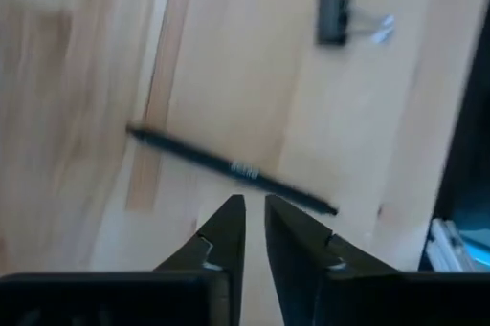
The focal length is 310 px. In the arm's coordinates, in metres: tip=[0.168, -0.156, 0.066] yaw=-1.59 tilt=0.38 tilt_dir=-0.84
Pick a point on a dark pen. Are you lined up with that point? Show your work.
Dark pen: pixel (230, 168)
Spot straight below the gripper: (209, 174)
Offset right in the image ≈ 0.013 m
Offset up in the image ≈ 0.003 m
Image right, in the arm's axes = (cos(yaw), sin(yaw)) = (cos(-1.59), sin(-1.59)) = (-0.019, -1.000)
Image up, in the arm's axes = (-sin(yaw), cos(yaw)) = (1.000, -0.019)
Move = offset right · image right + offset up · image up = 0.013 · (-0.019, -1.000) + 0.003 · (1.000, -0.019) = (0.003, -0.013) m
Target = tip + move = (0.168, -0.156) + (0.003, -0.013) = (0.171, -0.169) m
Length of the move = √(0.003² + (-0.013)²) = 0.013 m
Lined up (within 0.02 m)? 0.013 < 0.02, so yes
